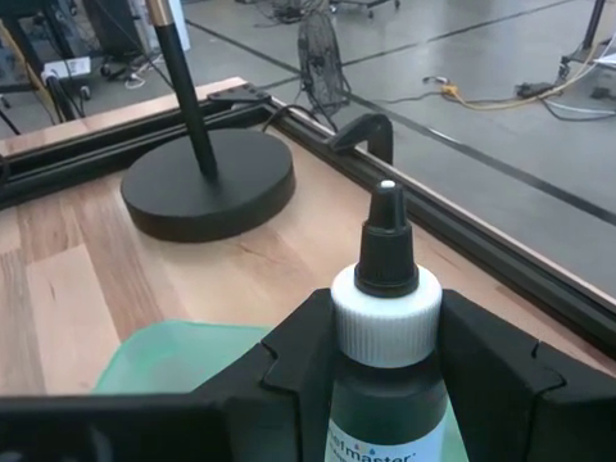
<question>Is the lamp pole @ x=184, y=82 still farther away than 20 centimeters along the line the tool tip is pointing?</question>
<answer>yes</answer>
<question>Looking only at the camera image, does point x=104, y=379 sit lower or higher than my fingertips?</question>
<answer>lower</answer>
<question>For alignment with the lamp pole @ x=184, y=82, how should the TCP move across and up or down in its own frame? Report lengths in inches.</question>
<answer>5.4 to the left and 2.1 up</answer>
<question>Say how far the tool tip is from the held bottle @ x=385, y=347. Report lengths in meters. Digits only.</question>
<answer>0.017</answer>
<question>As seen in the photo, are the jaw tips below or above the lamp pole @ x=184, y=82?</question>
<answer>below</answer>
